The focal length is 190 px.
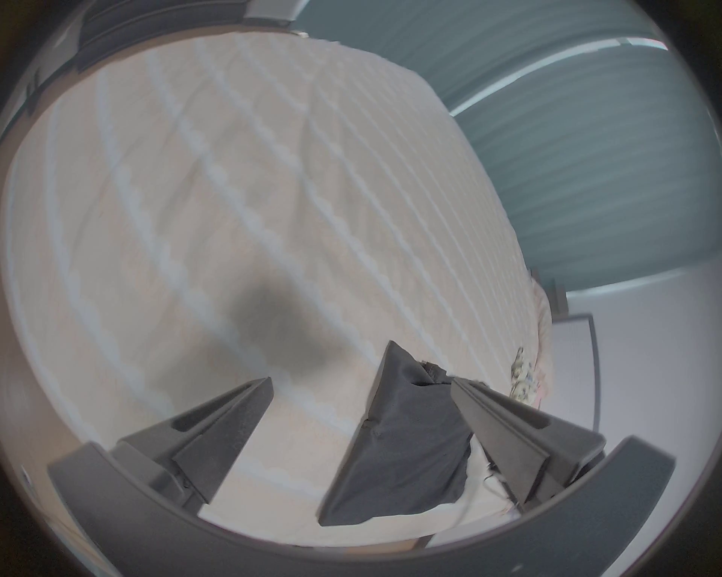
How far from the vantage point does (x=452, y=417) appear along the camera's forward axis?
0.808ft

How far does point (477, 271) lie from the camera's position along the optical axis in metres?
0.430

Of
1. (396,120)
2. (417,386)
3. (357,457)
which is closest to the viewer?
(357,457)

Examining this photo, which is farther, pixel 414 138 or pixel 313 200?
pixel 414 138

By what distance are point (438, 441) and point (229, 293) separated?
31.3 cm

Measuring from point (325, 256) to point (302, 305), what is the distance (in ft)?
0.180

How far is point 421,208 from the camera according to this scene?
0.319m

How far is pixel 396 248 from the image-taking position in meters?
0.259

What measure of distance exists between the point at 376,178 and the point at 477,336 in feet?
1.224

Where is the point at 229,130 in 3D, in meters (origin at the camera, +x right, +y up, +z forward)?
(-0.133, 0.161, 0.140)

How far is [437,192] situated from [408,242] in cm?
19.5

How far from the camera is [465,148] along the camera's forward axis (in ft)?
2.177

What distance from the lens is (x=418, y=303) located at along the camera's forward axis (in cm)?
26.8

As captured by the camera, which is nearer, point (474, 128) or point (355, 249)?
point (355, 249)

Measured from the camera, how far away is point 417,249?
0.288 metres

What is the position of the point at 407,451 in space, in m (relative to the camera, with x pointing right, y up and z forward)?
(0.057, -0.196, 0.189)

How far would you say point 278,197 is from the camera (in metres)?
0.168

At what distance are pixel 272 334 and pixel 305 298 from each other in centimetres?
4.3

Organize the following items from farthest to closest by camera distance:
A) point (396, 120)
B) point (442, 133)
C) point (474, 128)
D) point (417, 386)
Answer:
point (474, 128) > point (442, 133) > point (396, 120) > point (417, 386)

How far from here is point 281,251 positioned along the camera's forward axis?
16.5 centimetres

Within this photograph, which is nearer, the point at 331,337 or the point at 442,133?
the point at 331,337

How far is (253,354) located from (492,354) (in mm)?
530

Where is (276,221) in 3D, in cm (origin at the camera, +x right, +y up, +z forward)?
(-7.7, 6.2, 16.5)
